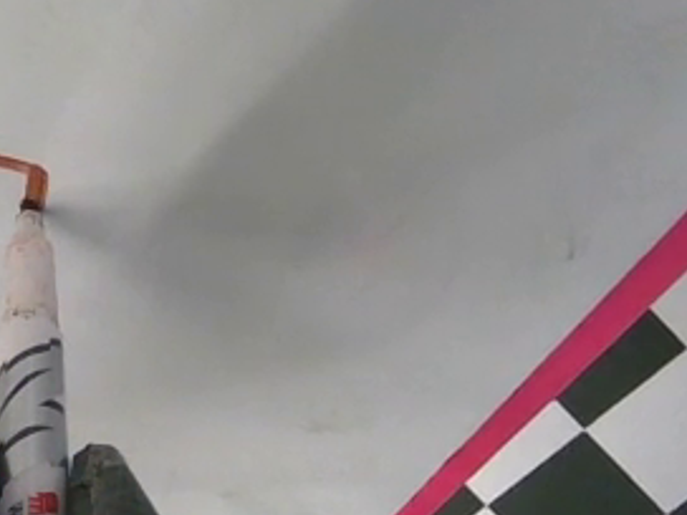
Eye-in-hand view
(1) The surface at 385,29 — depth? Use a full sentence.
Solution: The distance from the camera to the surface at 385,29 is 0.138 metres.
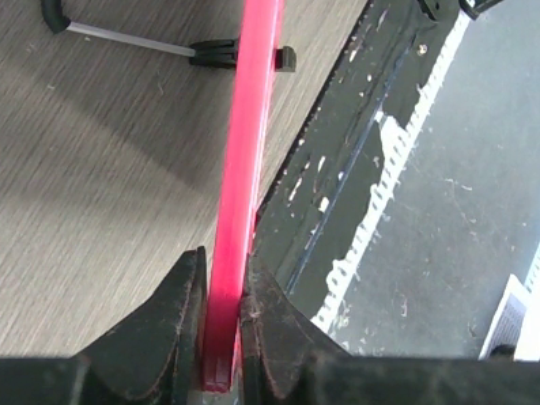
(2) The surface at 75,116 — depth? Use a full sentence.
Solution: The distance from the camera to the surface at 75,116 is 0.316 metres.
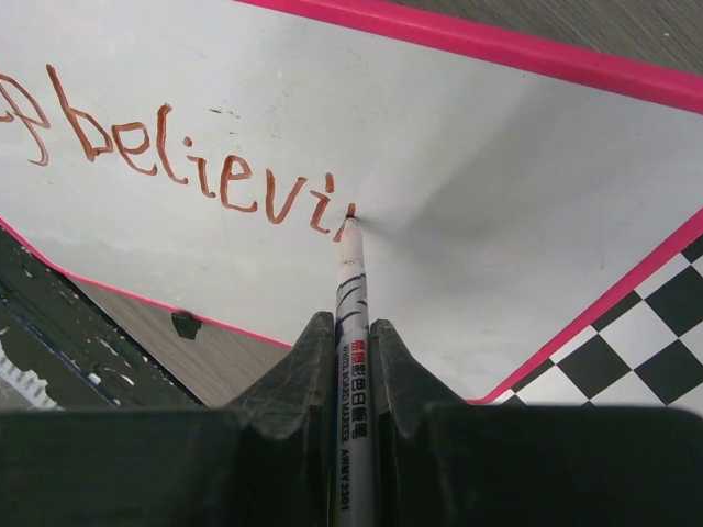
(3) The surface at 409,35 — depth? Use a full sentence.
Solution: The distance from the camera to the surface at 409,35 is 0.111 metres.
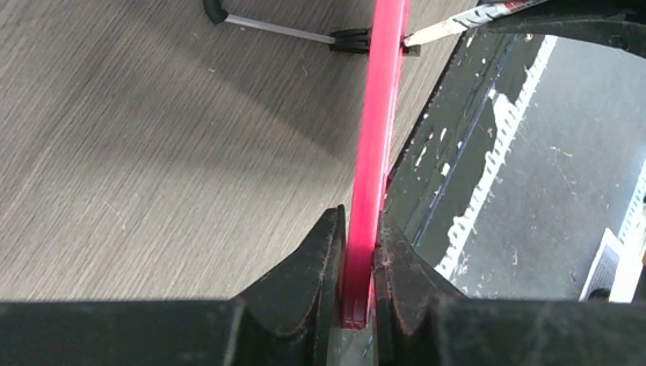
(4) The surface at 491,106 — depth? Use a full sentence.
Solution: The distance from the camera to the surface at 491,106 is 0.489 metres.
